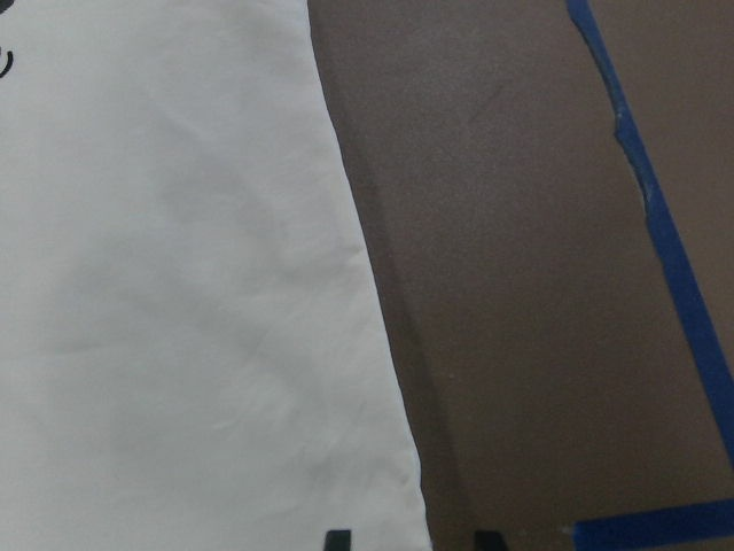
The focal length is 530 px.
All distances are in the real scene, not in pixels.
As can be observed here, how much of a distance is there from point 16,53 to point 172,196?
0.129m

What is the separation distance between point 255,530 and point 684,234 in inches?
7.24

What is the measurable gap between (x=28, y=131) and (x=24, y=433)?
138 mm

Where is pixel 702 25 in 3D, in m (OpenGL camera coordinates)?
(0.145, 0.108, -0.229)

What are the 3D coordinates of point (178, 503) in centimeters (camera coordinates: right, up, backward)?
(-6.4, -7.7, -17.8)

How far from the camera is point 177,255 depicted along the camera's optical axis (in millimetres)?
212

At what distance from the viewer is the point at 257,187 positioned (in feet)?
0.719

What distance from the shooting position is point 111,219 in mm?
221

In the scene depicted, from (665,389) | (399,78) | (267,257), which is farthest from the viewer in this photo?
(399,78)

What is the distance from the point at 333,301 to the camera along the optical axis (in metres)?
0.197

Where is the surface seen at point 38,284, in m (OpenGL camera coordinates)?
(-0.133, -0.004, -0.213)

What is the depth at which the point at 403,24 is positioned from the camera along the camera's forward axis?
24.6 centimetres

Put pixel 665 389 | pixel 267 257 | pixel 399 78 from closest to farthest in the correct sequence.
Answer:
pixel 665 389, pixel 267 257, pixel 399 78

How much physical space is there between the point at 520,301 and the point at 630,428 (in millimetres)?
55

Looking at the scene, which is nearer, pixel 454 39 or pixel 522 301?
pixel 522 301

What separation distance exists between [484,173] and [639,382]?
0.096 metres

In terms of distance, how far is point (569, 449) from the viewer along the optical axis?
0.173 m

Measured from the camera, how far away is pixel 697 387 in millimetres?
176

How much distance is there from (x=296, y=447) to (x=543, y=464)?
8.2 centimetres

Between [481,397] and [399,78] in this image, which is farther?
[399,78]

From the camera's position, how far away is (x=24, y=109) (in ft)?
0.815

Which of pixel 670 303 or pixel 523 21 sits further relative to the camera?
pixel 523 21

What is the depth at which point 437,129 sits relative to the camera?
224mm
